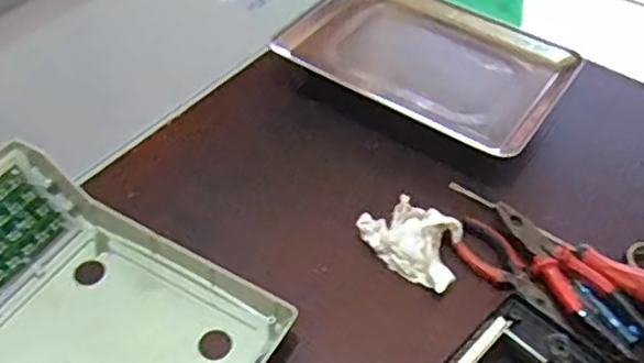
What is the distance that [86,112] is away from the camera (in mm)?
1261

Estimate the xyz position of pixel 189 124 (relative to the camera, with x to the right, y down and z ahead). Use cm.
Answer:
(-15.5, -6.6, 77.8)

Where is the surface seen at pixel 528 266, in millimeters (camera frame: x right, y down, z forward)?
(202, 83, 650)

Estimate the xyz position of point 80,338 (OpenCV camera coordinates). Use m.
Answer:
(-0.216, 0.140, 0.594)

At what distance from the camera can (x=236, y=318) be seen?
61.1cm

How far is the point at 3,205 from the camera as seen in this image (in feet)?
2.080

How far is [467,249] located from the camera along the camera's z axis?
2.185 feet

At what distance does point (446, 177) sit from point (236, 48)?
778mm

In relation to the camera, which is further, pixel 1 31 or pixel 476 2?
pixel 476 2

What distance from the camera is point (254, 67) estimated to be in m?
0.811

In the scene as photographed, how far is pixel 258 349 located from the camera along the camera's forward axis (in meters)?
0.584

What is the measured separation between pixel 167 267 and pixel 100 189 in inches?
5.04

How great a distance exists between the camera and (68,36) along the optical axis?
4.037 feet

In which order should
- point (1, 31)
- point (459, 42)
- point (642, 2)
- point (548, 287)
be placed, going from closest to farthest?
point (548, 287)
point (459, 42)
point (1, 31)
point (642, 2)

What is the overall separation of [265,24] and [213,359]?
99.0cm

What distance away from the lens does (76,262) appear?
0.647 meters

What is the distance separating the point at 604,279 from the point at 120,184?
0.504 metres

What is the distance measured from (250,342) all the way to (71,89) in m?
0.829

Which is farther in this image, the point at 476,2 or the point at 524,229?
the point at 476,2

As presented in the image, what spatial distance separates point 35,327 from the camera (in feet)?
1.968

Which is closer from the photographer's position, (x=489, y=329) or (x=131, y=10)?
(x=489, y=329)

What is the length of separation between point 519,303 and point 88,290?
1.299 feet

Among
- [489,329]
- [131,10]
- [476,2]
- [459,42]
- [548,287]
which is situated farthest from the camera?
[476,2]
